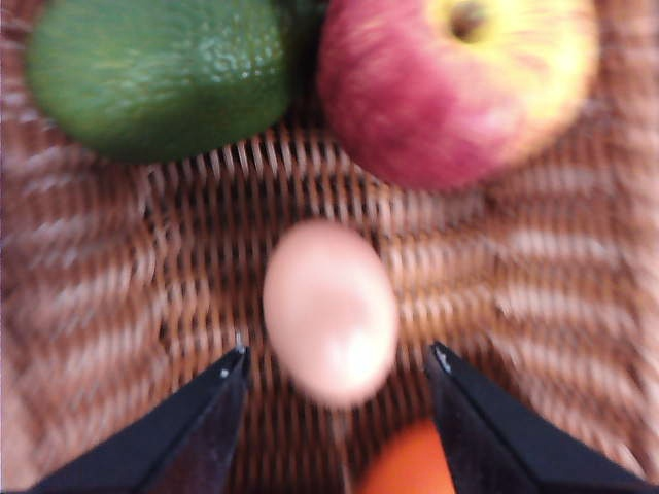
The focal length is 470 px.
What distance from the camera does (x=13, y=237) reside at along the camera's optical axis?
12.9 centimetres

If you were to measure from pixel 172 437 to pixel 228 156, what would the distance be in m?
0.11

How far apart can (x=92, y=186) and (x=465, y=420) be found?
13.4cm

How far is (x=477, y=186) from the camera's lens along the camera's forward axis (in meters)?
0.18

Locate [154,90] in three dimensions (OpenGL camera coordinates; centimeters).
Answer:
(-4.8, 4.0, -12.0)

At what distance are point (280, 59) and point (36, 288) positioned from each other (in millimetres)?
96

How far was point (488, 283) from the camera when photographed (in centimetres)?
18.4

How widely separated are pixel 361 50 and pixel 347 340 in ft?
0.27

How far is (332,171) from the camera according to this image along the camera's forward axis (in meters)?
0.18

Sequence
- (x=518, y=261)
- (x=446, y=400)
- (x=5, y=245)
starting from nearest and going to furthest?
(x=446, y=400) < (x=5, y=245) < (x=518, y=261)

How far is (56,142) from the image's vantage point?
14.4cm

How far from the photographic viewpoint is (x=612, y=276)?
142mm

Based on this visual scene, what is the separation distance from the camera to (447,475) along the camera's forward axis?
0.483 ft

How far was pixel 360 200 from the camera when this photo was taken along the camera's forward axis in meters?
0.18

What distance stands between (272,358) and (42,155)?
104 mm

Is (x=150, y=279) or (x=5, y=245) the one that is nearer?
(x=5, y=245)

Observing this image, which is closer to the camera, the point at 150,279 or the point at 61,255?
the point at 61,255

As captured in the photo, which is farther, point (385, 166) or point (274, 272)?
point (274, 272)

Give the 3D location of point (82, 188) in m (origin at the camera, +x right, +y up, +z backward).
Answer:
(-0.084, 0.018, -0.152)

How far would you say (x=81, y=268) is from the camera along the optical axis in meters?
0.15

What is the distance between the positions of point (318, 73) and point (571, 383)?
0.428 feet

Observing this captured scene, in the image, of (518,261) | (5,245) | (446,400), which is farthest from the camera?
(518,261)

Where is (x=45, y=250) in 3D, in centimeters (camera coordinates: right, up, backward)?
(-8.7, -0.1, -13.8)
